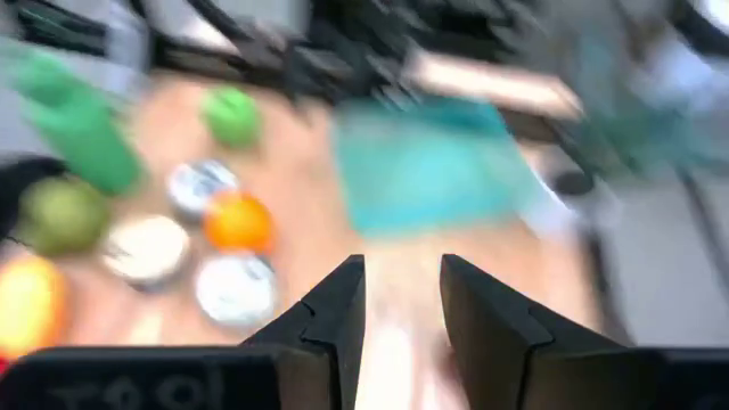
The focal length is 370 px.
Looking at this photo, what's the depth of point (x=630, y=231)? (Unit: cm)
53.0 centimetres

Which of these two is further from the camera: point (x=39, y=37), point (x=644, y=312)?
Point (x=39, y=37)

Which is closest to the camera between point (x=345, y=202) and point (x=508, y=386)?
Point (x=508, y=386)

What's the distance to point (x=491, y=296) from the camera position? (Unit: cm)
7.6 centimetres

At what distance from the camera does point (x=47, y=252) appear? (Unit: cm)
41.6 centimetres

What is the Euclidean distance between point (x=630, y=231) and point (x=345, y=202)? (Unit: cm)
41.4 centimetres

